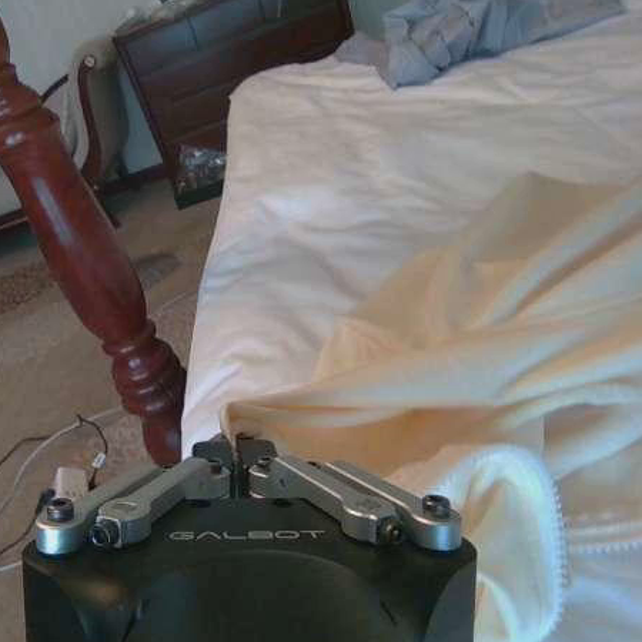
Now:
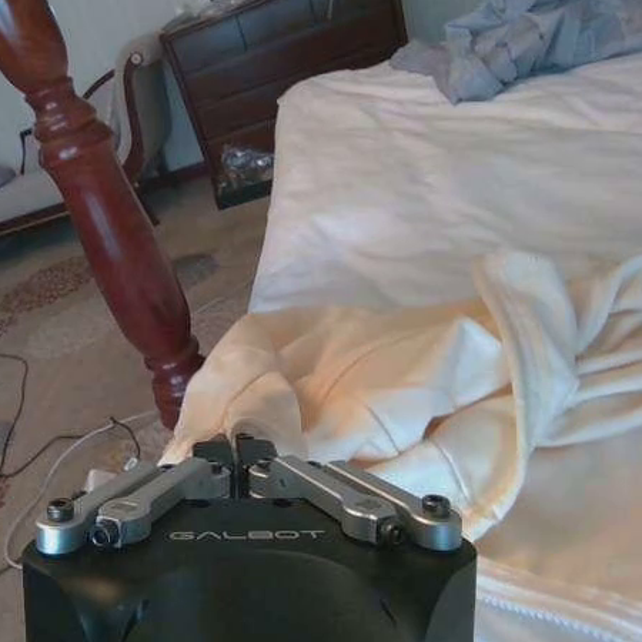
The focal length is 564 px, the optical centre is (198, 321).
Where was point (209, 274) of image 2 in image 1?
[170, 271]
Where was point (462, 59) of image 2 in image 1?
[400, 46]
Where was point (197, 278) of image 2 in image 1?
[159, 276]
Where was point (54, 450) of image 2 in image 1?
[22, 452]
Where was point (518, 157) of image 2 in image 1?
[450, 132]
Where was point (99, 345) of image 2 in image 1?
[63, 347]
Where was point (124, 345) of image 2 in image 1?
[89, 346]
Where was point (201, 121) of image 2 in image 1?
[158, 123]
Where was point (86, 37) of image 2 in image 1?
[38, 42]
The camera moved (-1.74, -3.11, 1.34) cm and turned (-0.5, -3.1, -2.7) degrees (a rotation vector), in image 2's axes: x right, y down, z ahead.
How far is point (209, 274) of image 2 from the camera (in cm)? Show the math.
In image 1: (170, 271)
Lens distortion: small
With the camera's turn undone = (170, 271) rotated by (0.5, 3.1, 2.7) degrees = (203, 266)
Parallax in y = 266 - 274 = -8 px, too small to triangulate
Estimated depth ~ 226.5 cm
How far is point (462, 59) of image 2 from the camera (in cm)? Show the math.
In image 1: (400, 46)
Lens distortion: small
With the camera's turn undone = (400, 46) rotated by (0.5, 3.1, 2.7) degrees = (449, 45)
Parallax in y = 45 - 59 = -14 px
Pixels from centre = 45 - 321 = -276 px
Depth = (focal length * move down - pixels from centre * move ahead) / parallax = (564 * (-3.11) - (-276) * 1.34) / (-14) = (-1754.04 - (-369.84)) / (-14) = -1384.2 / (-14) = 98.9 cm
